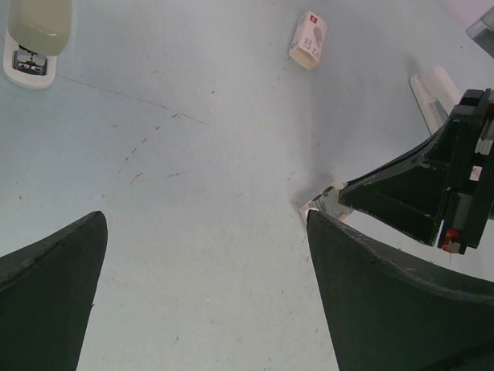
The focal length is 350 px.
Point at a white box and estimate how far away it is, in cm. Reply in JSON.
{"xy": [311, 30], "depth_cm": 35.7}
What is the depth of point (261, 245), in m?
0.294
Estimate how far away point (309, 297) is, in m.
0.310
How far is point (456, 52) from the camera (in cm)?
59.4
